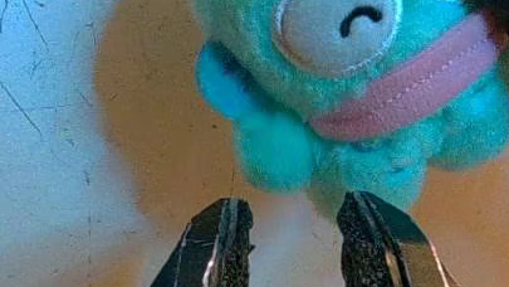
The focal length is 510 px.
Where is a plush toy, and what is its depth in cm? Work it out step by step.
Position in the image: (352, 64)
Opposite edges: (205, 30), (499, 30)
Size in the image = 499 − 205 = 294 px
True size ≈ 6.3 cm
Distance from the camera = focal length × true size ÷ size in the image = 510 × 6.3 ÷ 294 = 10.9 cm
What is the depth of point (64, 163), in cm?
14.4
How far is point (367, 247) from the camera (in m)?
0.09
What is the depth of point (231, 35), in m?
0.11
